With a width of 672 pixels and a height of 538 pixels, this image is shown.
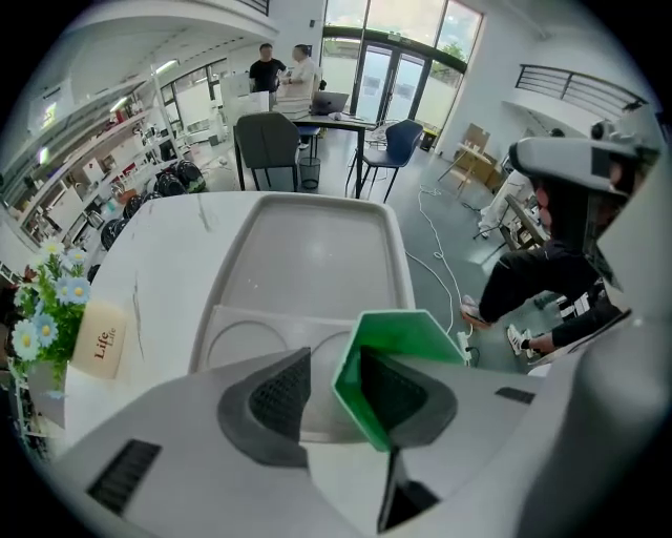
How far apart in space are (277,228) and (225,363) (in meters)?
0.189

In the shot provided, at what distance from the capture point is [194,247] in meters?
0.211

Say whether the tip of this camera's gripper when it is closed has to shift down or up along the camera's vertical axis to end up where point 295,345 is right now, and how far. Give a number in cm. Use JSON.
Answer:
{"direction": "down", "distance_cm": 2.1}

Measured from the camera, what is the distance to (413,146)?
1.082m

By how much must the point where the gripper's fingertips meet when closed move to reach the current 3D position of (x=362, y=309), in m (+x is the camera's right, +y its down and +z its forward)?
(0.022, -0.009, 0.070)

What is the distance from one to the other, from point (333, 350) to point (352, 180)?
2.075 metres

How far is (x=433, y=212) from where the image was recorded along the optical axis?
5.471 ft

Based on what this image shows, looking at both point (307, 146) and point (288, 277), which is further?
point (307, 146)

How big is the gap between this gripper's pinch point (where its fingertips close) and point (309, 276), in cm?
10.4

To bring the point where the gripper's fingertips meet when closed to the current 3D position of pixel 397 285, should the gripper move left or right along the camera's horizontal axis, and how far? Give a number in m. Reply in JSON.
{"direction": "right", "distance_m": 0.070}

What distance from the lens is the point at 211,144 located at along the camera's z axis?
2.998m

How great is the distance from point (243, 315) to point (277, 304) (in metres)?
0.041

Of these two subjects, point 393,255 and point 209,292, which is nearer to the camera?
point 209,292

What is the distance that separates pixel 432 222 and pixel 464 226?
0.528 m

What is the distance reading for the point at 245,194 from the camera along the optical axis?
283 mm

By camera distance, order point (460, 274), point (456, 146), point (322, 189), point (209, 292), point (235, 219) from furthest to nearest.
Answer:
point (456, 146) → point (322, 189) → point (460, 274) → point (235, 219) → point (209, 292)

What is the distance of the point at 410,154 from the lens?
1.154 meters

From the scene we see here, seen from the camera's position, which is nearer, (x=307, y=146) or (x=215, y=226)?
(x=215, y=226)

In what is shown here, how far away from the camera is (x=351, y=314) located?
175 millimetres

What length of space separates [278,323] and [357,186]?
1.404 meters

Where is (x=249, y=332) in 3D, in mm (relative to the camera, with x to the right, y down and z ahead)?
(-91, 65, 148)

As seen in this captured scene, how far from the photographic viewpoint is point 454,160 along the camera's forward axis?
3.273m

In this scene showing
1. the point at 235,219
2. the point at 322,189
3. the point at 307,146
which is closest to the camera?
the point at 235,219

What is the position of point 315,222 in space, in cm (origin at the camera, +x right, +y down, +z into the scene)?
(-3.3, -7.6, 23.9)

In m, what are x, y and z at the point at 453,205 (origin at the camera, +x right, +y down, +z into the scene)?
(1.641, -0.925, 1.847)

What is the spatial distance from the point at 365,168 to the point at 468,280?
1.849 meters

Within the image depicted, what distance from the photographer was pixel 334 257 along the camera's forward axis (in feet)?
0.692
